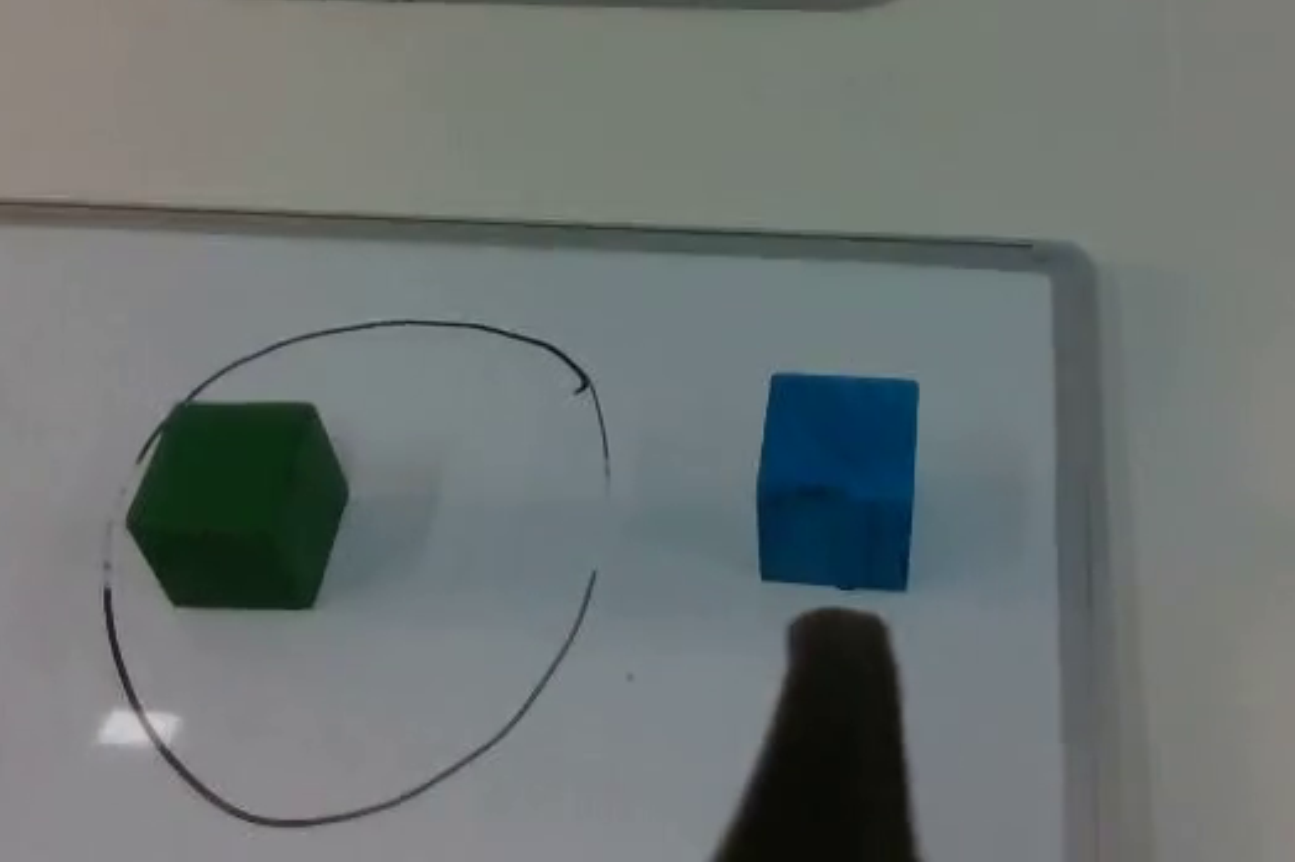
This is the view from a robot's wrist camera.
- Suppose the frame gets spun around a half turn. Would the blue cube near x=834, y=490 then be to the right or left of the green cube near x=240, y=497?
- left
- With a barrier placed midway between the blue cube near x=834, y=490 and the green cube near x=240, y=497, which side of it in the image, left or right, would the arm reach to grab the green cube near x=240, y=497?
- left
